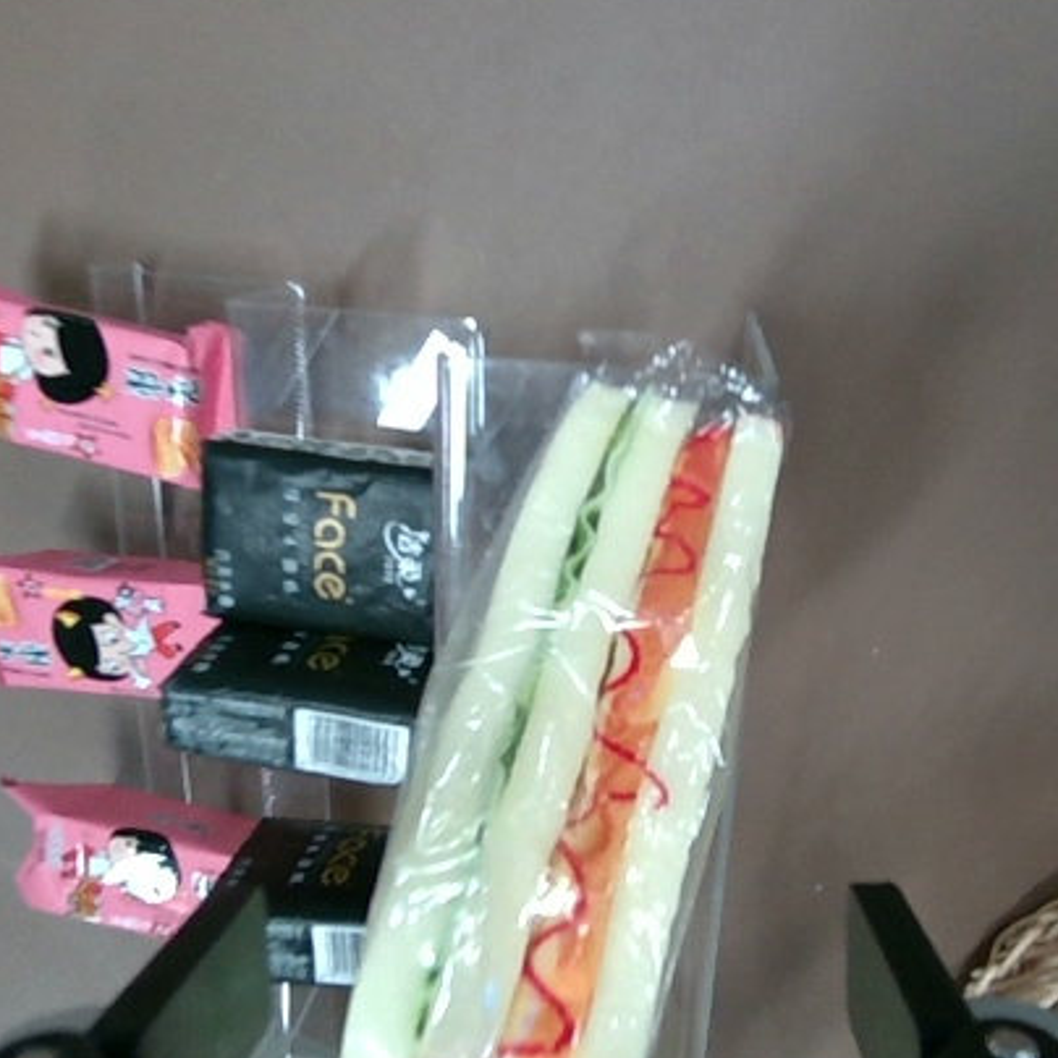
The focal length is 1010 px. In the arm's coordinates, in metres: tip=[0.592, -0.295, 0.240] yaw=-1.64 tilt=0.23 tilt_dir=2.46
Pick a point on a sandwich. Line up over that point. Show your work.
Sandwich: pixel (590, 784)
Going straight down, the gripper lands at: (603, 777)
Error right in the image ≈ -0.002 m
Error up in the image ≈ -0.002 m
Image right, in the arm's axes = (cos(yaw), sin(yaw)) = (cos(-1.64), sin(-1.64)) = (-0.069, -0.998)
Image up, in the arm's axes = (-sin(yaw), cos(yaw)) = (0.998, -0.069)
Move = error right · image right + error up · image up = -0.002 · (-0.069, -0.998) + (-0.002) · (0.998, -0.069) = (-0.002, 0.002) m
Goal = tip + move = (0.592, -0.295) + (-0.002, 0.002) = (0.590, -0.293) m
Length of the move = √((-0.002)² + 0.002²) = 0.003 m
Lined up to begin with (within 0.02 m)? 0.003 < 0.02, so yes
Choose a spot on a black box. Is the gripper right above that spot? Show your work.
Black box: pixel (320, 532)
Going straight down, the gripper lands at: (603, 777)
Error right in the image ≈ -0.093 m
Error up in the image ≈ 0.017 m
Image right, in the arm's axes = (cos(yaw), sin(yaw)) = (cos(-1.64), sin(-1.64)) = (-0.069, -0.998)
Image up, in the arm's axes = (-sin(yaw), cos(yaw)) = (0.998, -0.069)
Move = error right · image right + error up · image up = -0.093 · (-0.069, -0.998) + 0.017 · (0.998, -0.069) = (0.023, 0.092) m
Goal = tip + move = (0.592, -0.295) + (0.023, 0.092) = (0.615, -0.203) m
Length of the move = √(0.023² + 0.092²) = 0.095 m
Lined up (within 0.02 m)? 0.095 ≥ 0.02, so no
